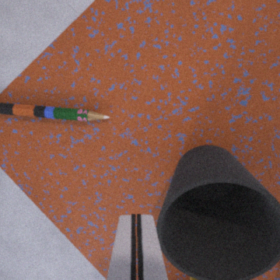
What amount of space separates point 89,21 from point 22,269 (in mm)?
288

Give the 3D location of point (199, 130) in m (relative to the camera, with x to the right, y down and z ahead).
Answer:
(0.051, -0.008, 0.236)

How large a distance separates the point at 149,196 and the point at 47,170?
104 mm

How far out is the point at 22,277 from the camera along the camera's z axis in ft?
1.07

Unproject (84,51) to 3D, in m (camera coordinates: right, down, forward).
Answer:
(-0.046, -0.073, 0.225)

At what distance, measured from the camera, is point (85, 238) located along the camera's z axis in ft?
0.96

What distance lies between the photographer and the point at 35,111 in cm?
23.8

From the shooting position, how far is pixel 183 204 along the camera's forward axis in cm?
23.8

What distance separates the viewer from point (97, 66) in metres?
0.23

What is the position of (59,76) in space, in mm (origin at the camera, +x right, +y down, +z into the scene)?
(-70, -55, 235)

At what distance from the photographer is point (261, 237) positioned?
0.19m

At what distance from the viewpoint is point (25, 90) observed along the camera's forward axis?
0.24 meters

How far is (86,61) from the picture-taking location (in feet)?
0.75

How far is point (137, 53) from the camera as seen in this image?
8.69 inches
